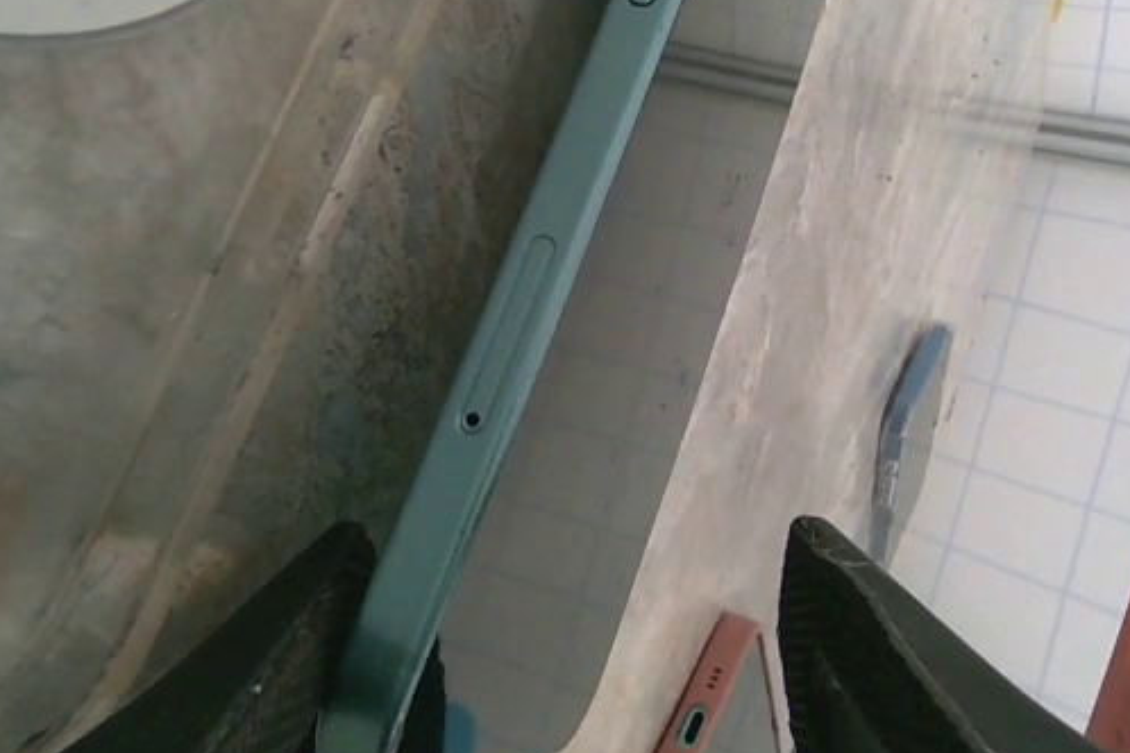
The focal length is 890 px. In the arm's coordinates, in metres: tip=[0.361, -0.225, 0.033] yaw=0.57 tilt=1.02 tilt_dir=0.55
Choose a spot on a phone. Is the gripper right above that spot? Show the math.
Phone: pixel (595, 305)
Going straight down, the gripper lands at: (401, 484)
Gap right in the picture: about 0.045 m
Gap up in the picture: about 0.003 m
Picture right, in the arm's axes = (cos(yaw), sin(yaw)) = (cos(0.57), sin(0.57)) = (0.842, 0.540)
Picture up, in the arm's axes = (-sin(yaw), cos(yaw)) = (-0.540, 0.842)
Move = gap right * picture right + gap up * picture up = 0.045 * (0.842, 0.540) + 0.003 * (-0.540, 0.842) = (0.036, 0.027) m
Goal = tip + move = (0.361, -0.225) + (0.036, 0.027) = (0.397, -0.198) m
Length of the move = sqrt(0.036^2 + 0.027^2) = 0.045 m
Lined up (within 0.02 m)? 0.045 >= 0.02, so no
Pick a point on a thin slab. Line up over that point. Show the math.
Thin slab: pixel (906, 436)
Going straight down, the gripper lands at: (401, 484)
Gap right in the picture: about 0.298 m
Gap up in the picture: about -0.193 m, after correcting for the viewing angle (in raw pixels, the point is above the landing spot)
Picture right, in the arm's axes = (cos(yaw), sin(yaw)) = (cos(0.57), sin(0.57)) = (0.842, 0.540)
Picture up, in the arm's axes = (-sin(yaw), cos(yaw)) = (-0.540, 0.842)
Move = gap right * picture right + gap up * picture up = 0.298 * (0.842, 0.540) + (-0.193) * (-0.540, 0.842) = (0.355, -0.002) m
Goal = tip + move = (0.361, -0.225) + (0.355, -0.002) = (0.716, -0.227) m
Length of the move = sqrt(0.355^2 + (-0.002)^2) = 0.355 m
Lined up to begin with (within 0.02 m)? 0.355 >= 0.02, so no
